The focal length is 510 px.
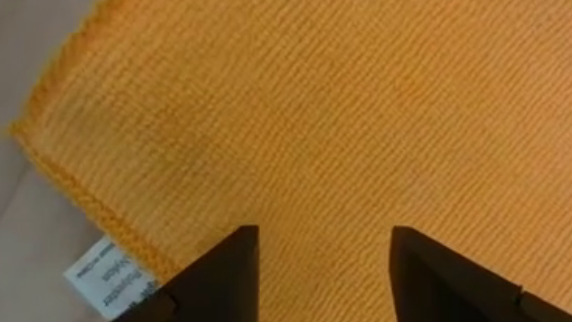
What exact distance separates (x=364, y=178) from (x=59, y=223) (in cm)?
7.5

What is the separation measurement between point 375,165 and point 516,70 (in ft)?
0.155

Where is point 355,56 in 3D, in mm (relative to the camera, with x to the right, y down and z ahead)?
(17, -26, 125)

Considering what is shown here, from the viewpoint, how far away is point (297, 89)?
12.3cm

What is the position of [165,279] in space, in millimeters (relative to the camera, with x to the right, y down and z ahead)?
(-29, 29, 122)

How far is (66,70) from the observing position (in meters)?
0.111

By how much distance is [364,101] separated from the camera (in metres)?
0.127

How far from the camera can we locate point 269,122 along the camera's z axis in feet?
0.402

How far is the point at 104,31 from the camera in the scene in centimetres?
11.1

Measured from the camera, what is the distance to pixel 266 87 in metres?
0.121

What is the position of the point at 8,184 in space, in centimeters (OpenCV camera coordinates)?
(-6.2, 0.5, 11.3)

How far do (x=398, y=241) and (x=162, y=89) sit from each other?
62 mm

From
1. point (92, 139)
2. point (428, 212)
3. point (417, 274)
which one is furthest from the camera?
point (428, 212)

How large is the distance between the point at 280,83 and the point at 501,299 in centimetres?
7.1

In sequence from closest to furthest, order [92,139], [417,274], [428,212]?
[417,274] → [92,139] → [428,212]

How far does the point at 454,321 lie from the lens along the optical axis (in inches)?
2.94

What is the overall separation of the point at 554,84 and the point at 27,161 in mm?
137

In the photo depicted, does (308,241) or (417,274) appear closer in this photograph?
(417,274)

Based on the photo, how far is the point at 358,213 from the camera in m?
0.132

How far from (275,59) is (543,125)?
79mm

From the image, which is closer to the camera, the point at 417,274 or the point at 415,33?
the point at 417,274

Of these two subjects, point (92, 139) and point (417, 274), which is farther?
point (92, 139)

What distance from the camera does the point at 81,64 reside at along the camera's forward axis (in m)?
0.111
